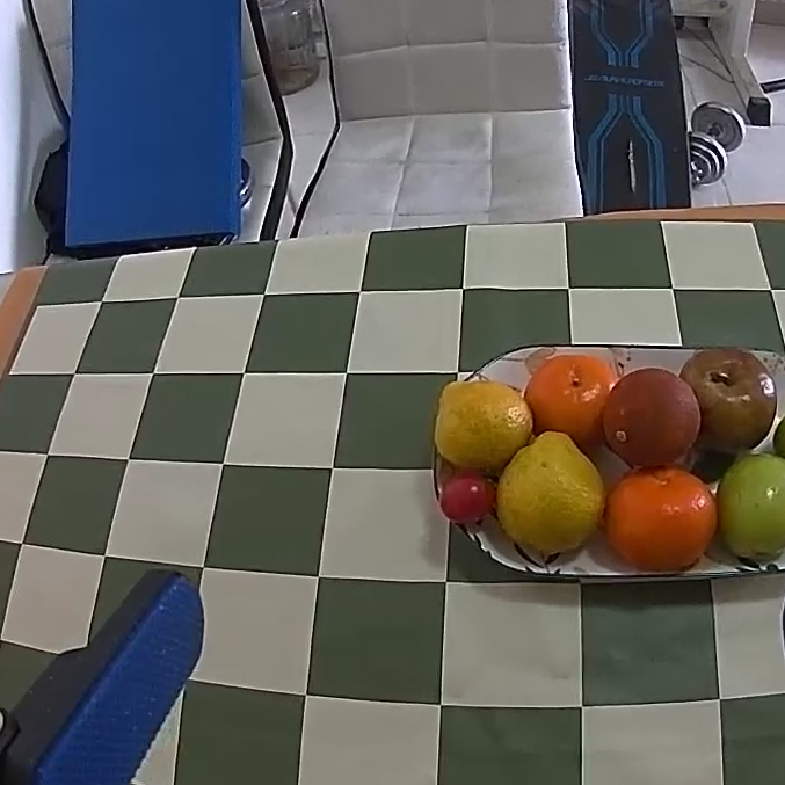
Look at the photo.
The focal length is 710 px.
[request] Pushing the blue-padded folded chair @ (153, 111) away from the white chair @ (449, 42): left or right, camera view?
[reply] left
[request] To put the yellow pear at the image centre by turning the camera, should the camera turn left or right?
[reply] right
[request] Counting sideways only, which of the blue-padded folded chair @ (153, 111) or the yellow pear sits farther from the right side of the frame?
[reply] the blue-padded folded chair
